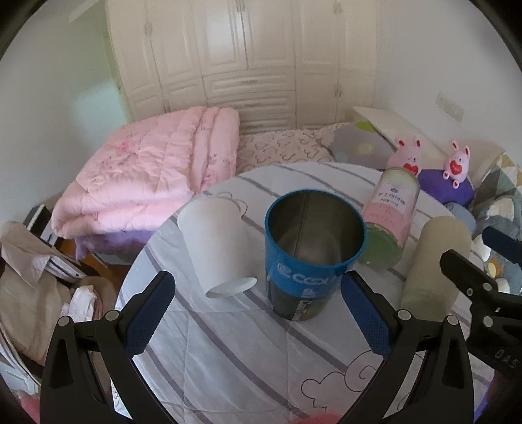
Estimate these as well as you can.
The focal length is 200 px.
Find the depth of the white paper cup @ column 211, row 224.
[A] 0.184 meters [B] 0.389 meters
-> A
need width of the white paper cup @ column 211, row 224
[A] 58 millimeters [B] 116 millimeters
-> A
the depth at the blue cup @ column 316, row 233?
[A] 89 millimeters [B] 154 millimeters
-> B
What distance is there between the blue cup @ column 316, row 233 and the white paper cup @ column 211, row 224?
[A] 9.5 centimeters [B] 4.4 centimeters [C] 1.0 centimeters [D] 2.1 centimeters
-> A
